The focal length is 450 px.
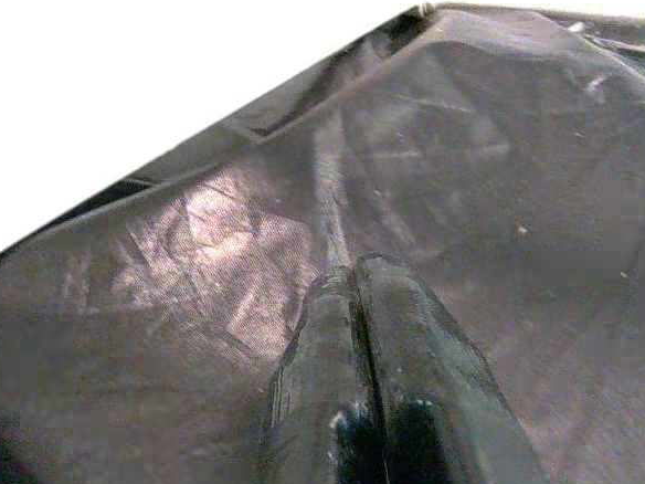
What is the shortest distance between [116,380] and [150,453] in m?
0.021

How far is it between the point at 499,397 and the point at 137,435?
0.080 metres

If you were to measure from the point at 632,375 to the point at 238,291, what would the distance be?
0.096 metres

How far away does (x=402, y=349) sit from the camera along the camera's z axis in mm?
63

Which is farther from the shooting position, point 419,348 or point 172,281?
point 172,281

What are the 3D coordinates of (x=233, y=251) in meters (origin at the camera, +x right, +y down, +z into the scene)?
(-0.025, 0.003, 0.126)

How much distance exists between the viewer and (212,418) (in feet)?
0.340

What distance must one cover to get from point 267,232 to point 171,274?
0.029 meters

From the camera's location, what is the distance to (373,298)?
0.238ft

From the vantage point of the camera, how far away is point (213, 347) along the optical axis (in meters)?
0.112

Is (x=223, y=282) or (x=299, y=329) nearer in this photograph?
(x=299, y=329)

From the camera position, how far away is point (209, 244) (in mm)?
125

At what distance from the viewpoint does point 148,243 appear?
0.123 metres

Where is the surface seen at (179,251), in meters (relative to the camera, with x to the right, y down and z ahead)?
(-0.039, 0.003, 0.123)

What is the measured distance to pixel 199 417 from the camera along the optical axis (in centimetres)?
10.4

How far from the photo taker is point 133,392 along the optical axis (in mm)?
108
